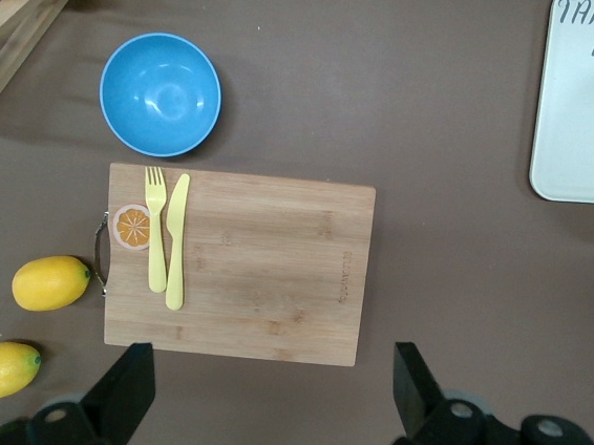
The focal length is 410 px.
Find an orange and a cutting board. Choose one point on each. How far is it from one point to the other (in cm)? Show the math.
Orange: pixel (132, 218), depth ≈ 49.8 cm
Cutting board: pixel (277, 246), depth ≈ 50.9 cm
Difference in the image plane ≈ 18.1 cm
Depth difference = 50.9 − 49.8 = 1.1 cm
Total distance = √(difference in the image plane² + depth difference²) = √(18.1² + 1.1²) = 18.1 cm
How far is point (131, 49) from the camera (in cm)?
44.3
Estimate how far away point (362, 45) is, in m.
0.493
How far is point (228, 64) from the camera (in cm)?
49.3
